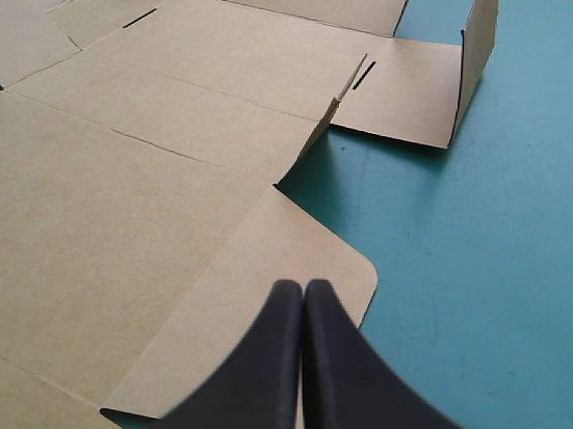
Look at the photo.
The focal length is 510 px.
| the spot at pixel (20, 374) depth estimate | 0.281 meters |
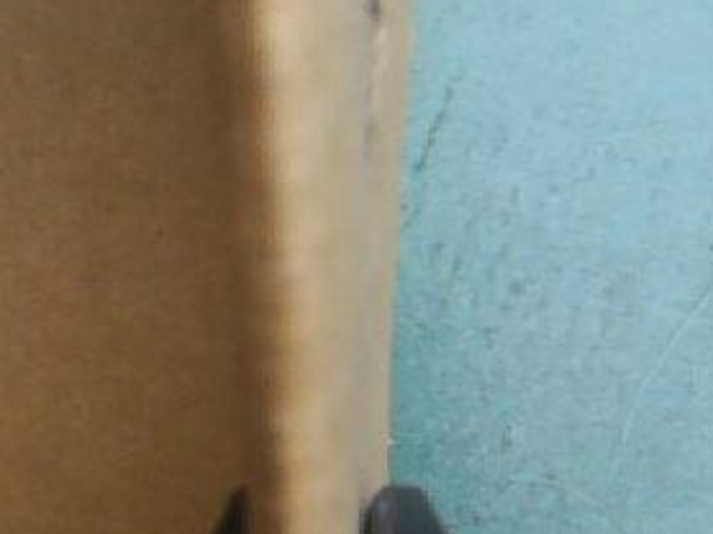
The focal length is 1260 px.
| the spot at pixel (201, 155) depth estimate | 0.158 meters |
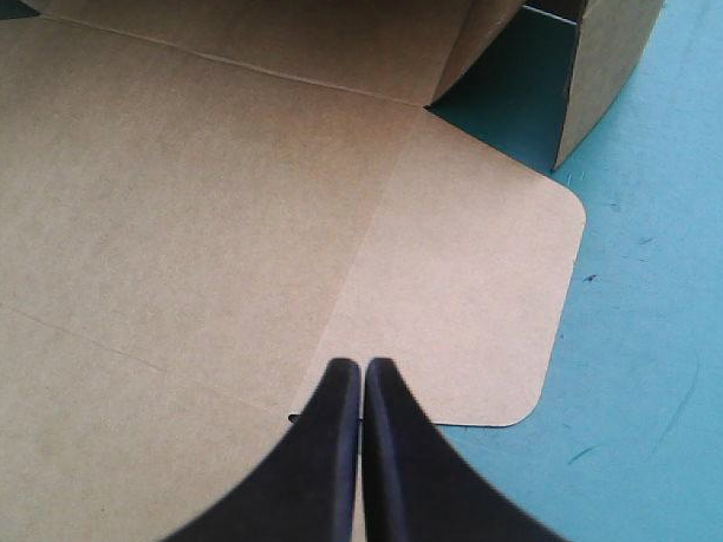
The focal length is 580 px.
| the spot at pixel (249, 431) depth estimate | 0.257 meters |
